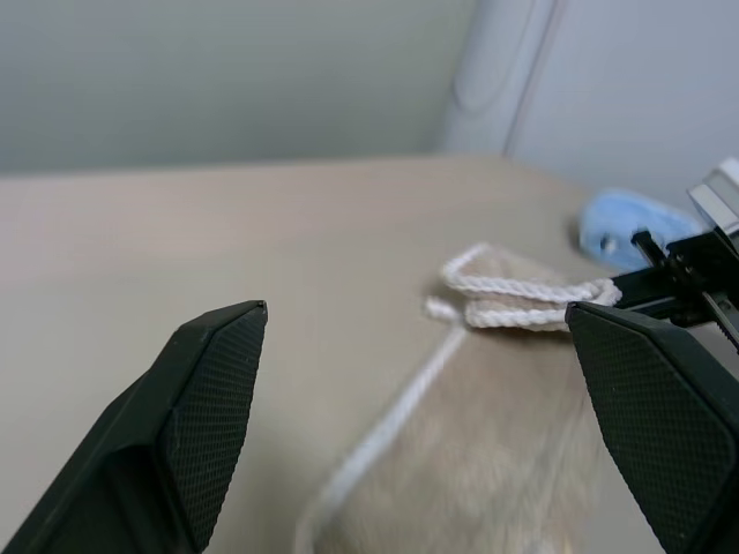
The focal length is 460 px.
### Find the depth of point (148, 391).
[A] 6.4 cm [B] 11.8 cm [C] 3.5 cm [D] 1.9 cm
[A]

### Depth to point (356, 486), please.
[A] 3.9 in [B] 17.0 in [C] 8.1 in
[C]

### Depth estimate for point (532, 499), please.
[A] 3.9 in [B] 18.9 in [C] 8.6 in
[C]

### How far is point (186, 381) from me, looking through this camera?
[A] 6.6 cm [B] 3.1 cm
[A]

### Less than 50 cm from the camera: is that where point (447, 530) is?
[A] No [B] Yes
[B]

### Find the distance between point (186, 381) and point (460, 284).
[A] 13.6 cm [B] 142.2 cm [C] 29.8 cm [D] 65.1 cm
[C]

